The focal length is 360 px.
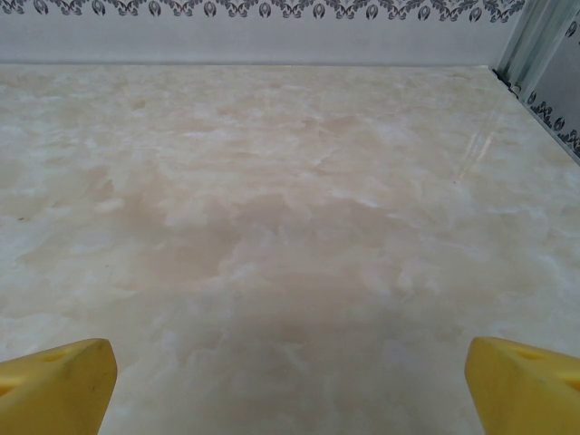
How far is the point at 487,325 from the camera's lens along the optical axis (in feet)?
0.619

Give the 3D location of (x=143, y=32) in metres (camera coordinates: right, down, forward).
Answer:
(-0.165, -0.213, 0.398)

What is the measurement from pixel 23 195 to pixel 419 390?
275 millimetres

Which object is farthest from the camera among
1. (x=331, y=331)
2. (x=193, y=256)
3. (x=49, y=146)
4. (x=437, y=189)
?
(x=49, y=146)

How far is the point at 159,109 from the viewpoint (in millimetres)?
323

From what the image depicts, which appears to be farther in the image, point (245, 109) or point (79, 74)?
point (79, 74)

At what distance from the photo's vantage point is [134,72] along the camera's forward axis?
36.9 cm

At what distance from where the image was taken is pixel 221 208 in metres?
0.240

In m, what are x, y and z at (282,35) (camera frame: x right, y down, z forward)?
(-0.009, -0.215, 0.410)

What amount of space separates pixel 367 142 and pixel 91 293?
0.749 ft

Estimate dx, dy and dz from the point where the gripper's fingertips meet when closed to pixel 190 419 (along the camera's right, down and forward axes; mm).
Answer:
(-44, 51, 61)

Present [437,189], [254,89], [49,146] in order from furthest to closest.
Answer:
[254,89]
[49,146]
[437,189]

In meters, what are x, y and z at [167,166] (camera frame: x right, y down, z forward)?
(-0.093, -0.042, 0.269)

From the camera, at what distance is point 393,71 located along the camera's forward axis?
0.391 metres

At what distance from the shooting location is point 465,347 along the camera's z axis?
18.0cm

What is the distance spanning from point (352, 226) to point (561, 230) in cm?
14.2

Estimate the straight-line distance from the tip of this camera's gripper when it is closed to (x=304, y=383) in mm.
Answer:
84

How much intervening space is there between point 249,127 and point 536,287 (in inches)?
9.37

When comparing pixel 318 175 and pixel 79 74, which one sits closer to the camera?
pixel 318 175

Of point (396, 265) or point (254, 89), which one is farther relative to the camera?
point (254, 89)

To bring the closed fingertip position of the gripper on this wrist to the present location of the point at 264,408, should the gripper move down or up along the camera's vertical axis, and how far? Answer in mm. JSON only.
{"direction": "down", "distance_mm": 48}

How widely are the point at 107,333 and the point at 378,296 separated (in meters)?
0.144

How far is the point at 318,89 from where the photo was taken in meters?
0.357

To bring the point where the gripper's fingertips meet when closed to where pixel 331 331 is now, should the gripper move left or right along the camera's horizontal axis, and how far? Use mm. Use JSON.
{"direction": "right", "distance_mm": 21}

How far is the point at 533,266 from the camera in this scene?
0.709 ft

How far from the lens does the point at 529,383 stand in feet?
0.232

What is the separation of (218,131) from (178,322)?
0.568ft
